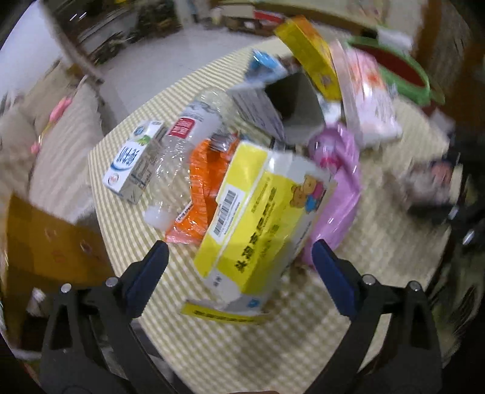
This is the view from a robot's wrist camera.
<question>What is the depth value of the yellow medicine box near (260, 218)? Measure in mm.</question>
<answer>122 mm.</answer>
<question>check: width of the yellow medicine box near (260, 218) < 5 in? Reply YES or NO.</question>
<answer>YES.</answer>
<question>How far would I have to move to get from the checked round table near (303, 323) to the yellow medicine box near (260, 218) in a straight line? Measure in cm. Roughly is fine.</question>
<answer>12 cm.</answer>
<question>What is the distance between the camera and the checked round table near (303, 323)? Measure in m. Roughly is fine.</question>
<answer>0.14 m.</answer>
